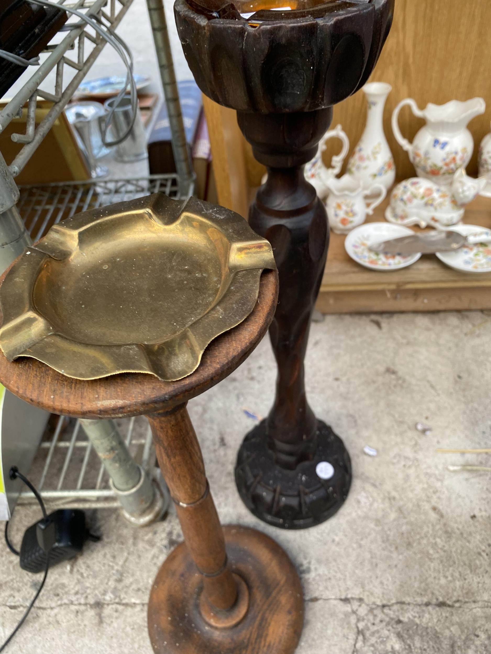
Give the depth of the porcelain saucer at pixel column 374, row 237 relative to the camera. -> approx. 100.8 cm
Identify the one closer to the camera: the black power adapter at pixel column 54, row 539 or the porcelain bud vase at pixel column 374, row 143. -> the black power adapter
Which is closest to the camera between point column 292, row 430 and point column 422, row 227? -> point column 292, row 430
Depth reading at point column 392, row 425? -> approx. 90.2 cm
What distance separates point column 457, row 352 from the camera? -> approx. 98.5 cm
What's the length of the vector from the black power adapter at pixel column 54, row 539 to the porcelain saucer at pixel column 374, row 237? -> approx. 62.4 cm
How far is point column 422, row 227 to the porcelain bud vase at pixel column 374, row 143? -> approx. 14.9 cm
